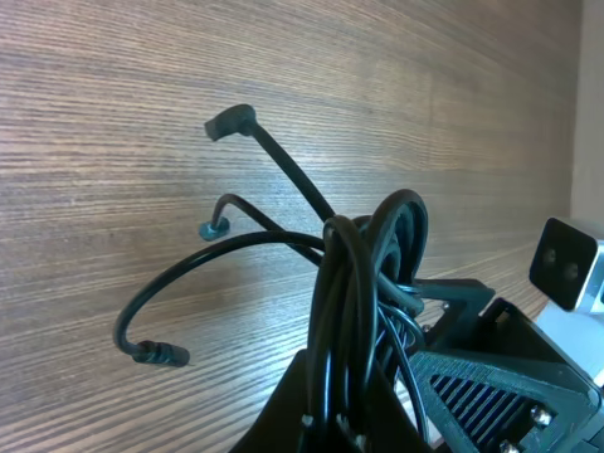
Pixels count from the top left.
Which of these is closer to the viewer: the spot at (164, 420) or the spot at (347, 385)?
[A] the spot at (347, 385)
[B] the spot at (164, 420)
A
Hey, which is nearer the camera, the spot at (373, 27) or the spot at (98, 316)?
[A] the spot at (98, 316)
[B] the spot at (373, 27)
A
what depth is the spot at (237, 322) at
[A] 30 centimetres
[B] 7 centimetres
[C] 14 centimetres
A
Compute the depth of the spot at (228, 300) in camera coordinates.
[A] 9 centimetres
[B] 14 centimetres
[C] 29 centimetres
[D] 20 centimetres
C
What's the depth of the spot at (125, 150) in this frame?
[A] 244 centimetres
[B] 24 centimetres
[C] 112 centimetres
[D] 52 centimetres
B
